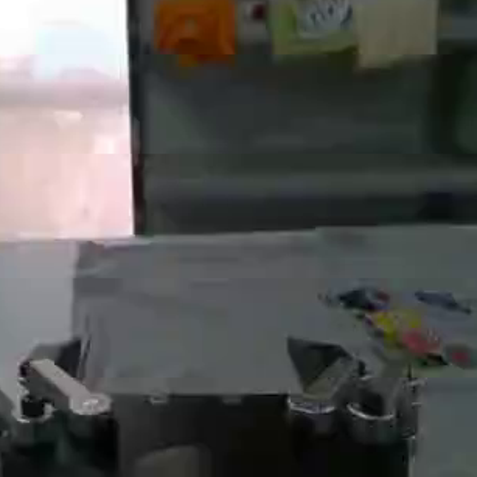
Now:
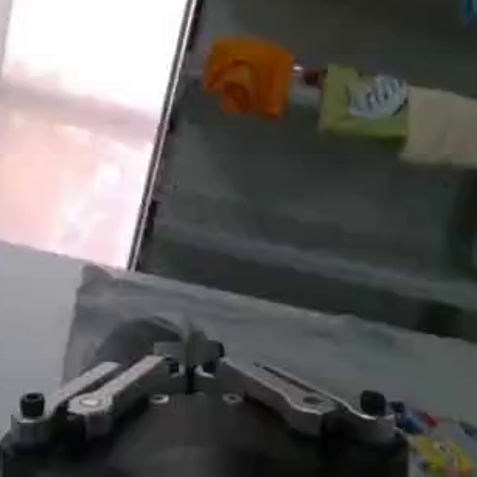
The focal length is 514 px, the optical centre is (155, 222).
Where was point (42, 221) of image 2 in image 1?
[47, 210]
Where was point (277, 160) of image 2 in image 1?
[248, 97]
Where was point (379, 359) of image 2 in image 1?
[347, 259]
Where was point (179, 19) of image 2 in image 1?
out of view
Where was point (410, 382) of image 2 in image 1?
[374, 272]
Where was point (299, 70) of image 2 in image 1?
[244, 7]
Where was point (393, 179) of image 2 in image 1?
[364, 85]
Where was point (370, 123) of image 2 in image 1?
[321, 40]
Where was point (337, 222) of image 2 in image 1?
[320, 140]
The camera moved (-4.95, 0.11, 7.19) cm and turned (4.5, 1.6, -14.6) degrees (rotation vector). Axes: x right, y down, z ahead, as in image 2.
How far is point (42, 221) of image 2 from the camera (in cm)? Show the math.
Same point in image 1: (47, 210)
Lens distortion: small
Without the rotation = (47, 210) rotated by (-4.5, -1.6, 14.6) degrees = (34, 221)
Disparity in x = 34 − 42 = -8 px, too small to triangulate
Depth ≈ 178.5 cm
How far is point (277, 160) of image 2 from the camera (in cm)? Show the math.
Same point in image 1: (248, 97)
Lens distortion: small
Without the rotation = (248, 97) rotated by (-4.5, -1.6, 14.6) degrees = (255, 164)
Disparity in x = 255 − 277 = -22 px
Pixels from centre = 255 − 155 = 100 px
Depth = (focal length × move right − pixels from centre × move ahead) ÷ disparity = (514 × (-4.95) − 100 × 7.19) ÷ (-22) = (-2544.3 − 719) ÷ (-22) = -3263.3 ÷ (-22) = 148.3 cm
